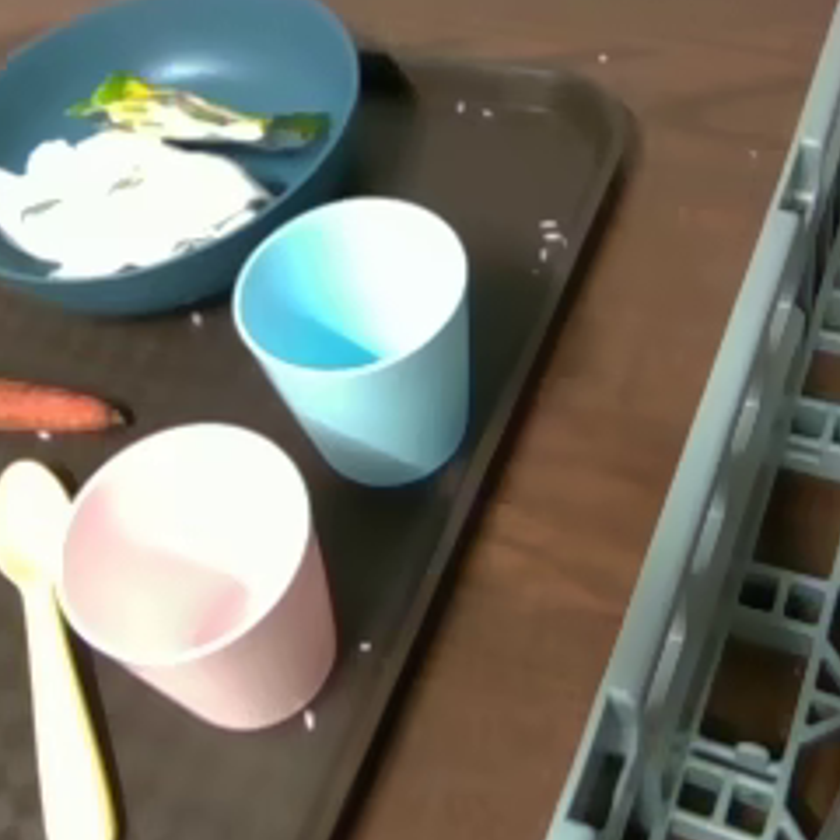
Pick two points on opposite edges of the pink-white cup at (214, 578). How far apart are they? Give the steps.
Physical size ≈ 7.5 cm
Opposite edges: (66, 608), (320, 557)
Apparent size = sqrt((320 - 66)^2 + (608 - 557)^2) = 259 px
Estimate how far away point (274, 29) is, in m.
0.542
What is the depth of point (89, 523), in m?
0.339
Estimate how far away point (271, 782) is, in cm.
36.2
